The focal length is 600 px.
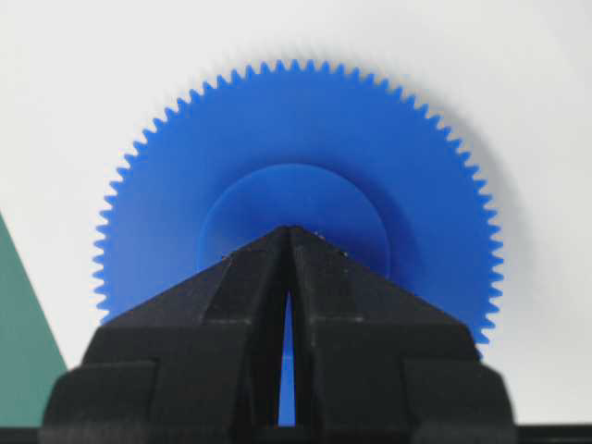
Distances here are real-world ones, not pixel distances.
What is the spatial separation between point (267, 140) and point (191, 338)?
0.333ft

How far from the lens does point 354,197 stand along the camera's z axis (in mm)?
168

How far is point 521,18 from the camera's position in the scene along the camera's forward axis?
18.3cm

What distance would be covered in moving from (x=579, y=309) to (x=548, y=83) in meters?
0.069

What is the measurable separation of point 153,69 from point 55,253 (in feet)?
0.243

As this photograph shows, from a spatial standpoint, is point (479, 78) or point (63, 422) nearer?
point (63, 422)

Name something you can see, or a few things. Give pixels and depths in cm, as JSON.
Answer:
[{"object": "small gear", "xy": [296, 140], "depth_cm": 17.2}]

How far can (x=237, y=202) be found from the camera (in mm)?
170

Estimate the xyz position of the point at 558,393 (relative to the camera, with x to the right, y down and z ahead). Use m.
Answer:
(0.082, 0.050, 0.185)

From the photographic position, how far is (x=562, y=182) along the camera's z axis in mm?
182

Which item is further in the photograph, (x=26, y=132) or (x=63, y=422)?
(x=26, y=132)

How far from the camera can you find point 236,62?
0.195 metres

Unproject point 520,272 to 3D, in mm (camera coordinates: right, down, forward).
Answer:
(70, 13, 185)

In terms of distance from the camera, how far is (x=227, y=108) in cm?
17.3

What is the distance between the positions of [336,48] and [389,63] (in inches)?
0.69

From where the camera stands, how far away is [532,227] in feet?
0.603

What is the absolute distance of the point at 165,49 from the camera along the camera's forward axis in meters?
0.202
